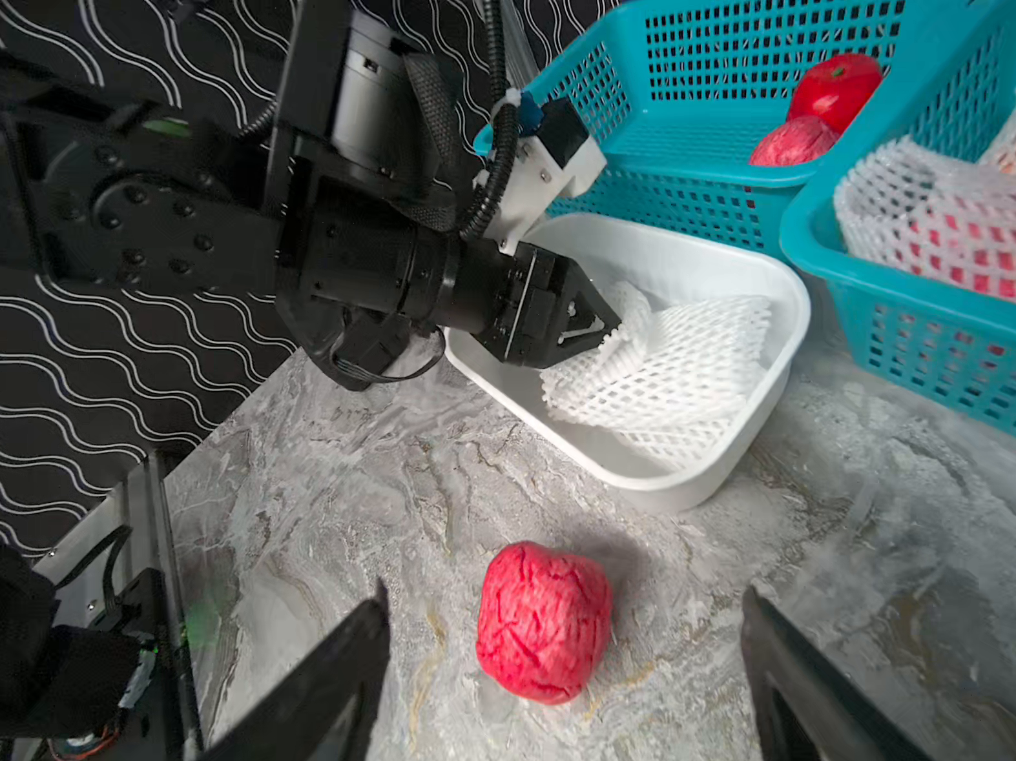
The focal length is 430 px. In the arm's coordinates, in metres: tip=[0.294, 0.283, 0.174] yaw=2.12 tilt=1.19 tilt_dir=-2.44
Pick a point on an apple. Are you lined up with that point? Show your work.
Apple: pixel (542, 623)
Where the gripper would land if lowered straight down: (685, 708)
Gap right in the image ≈ -0.051 m
Gap up in the image ≈ 0.025 m
Image right, in the arm's axes = (cos(yaw), sin(yaw)) = (cos(2.12), sin(2.12)) = (-0.522, 0.853)
Image up, in the arm's axes = (-sin(yaw), cos(yaw)) = (-0.853, -0.522)
Move = gap right * image right + gap up * image up = -0.051 * (-0.522, 0.853) + 0.025 * (-0.853, -0.522) = (0.005, -0.057) m
New position = tip + move = (0.294, 0.283) + (0.005, -0.057) = (0.299, 0.226) m
Length of the move = sqrt(0.005^2 + (-0.057)^2) = 0.057 m
Lined up (within 0.02 m)? 0.057 >= 0.02, so no
